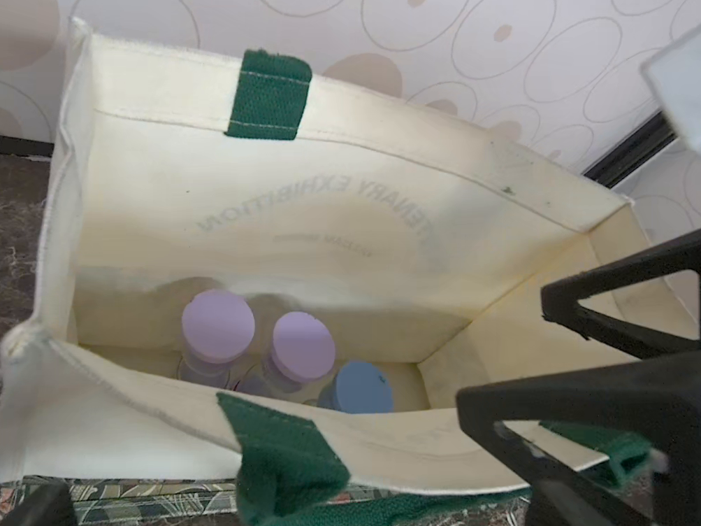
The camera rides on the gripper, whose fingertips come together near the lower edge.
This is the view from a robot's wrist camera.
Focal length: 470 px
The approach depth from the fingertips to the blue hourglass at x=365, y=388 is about 6.6 inches.
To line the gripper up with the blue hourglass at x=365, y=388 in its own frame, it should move 1.7 inches right and 4.9 inches down.
